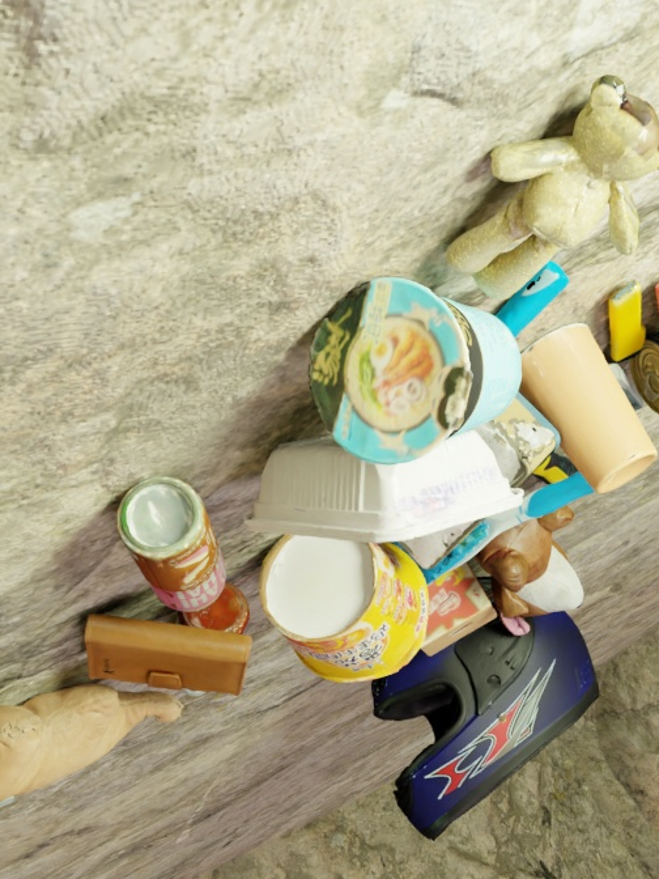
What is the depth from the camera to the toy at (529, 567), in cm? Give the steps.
Opposite edges: (473, 561), (573, 518)
True size across the line of sight ≈ 12.0 cm
Apparent size = √((573 − 473)² + (561 − 518)²) = 109 px
Focal length ≈ 1200 px
Distance from the camera = focal length × true size ÷ apparent size = 1200 × 12.0 ÷ 109 = 132.1 cm
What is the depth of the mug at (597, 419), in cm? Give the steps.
Opposite edges: (543, 336), (624, 484)
True size across the line of sight ≈ 13.6 cm
Apparent size = √((624 − 543)² + (484 − 336)²) = 169 px
Distance from the camera = focal length × true size ÷ apparent size = 1200 × 13.6 ÷ 169 = 96.6 cm
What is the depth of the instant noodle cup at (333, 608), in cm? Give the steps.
Opposite edges: (261, 606), (428, 606)
True size across the line of sight ≈ 14.7 cm
Apparent size = 428 − 261 = 167 px
Distance from the camera = focal length × true size ÷ apparent size = 1200 × 14.7 ÷ 167 = 105.6 cm
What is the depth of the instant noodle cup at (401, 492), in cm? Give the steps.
Opposite edges: (253, 508), (520, 496)
True size across the line of sight ≈ 18.7 cm
Apparent size = √((520 − 253)² + (508 − 496)²) = 267 px
Distance from the camera = focal length × true size ÷ apparent size = 1200 × 18.7 ÷ 267 = 84.0 cm
